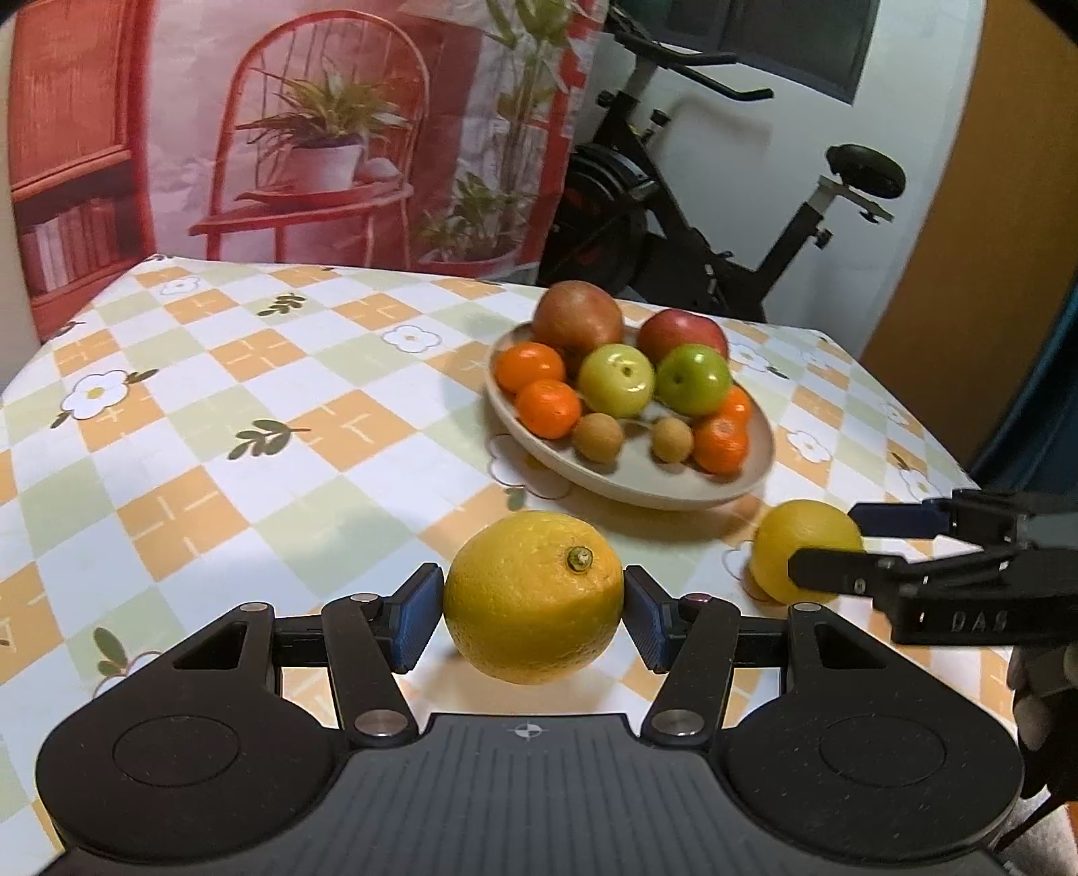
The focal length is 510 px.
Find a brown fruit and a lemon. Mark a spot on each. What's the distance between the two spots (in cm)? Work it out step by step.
Brown fruit: at (578, 317), depth ≈ 31.5 cm
Lemon: at (533, 591), depth ≈ 12.6 cm
Gap in the image plane ≈ 12.7 cm
Depth gap = 31.5 − 12.6 = 18.9 cm
Distance = √(gap in the image plane² + depth gap²) = √(12.7² + 18.9²) = 22.8 cm
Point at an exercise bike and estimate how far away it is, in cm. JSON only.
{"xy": [600, 241], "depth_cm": 131.6}
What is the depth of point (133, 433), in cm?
22.7
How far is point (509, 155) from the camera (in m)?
1.03
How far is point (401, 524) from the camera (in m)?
0.23
